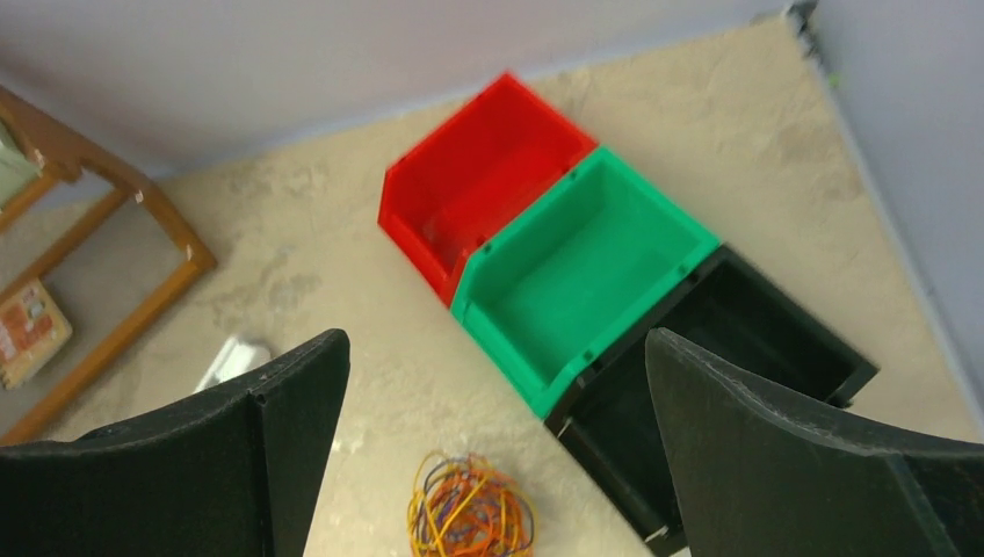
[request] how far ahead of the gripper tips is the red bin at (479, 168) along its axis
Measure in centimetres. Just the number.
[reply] 31.9
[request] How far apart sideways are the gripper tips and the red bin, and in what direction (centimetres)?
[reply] left by 2.0
